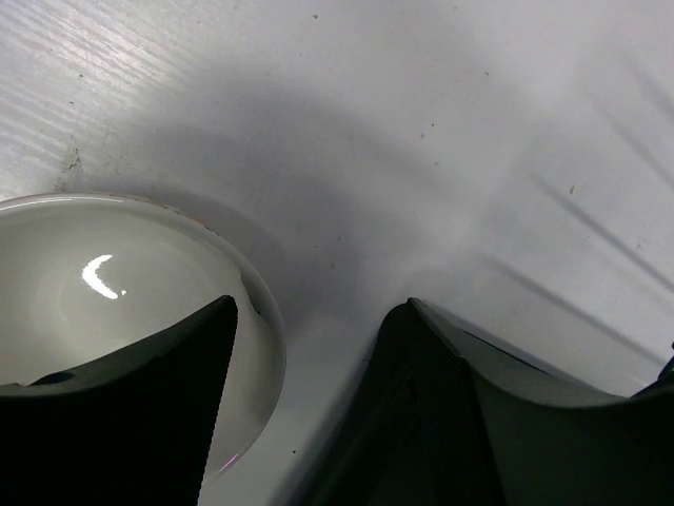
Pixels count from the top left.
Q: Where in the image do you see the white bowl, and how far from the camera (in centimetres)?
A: (95, 306), 17.1 cm
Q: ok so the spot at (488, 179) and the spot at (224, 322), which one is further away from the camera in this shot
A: The spot at (488, 179) is further.
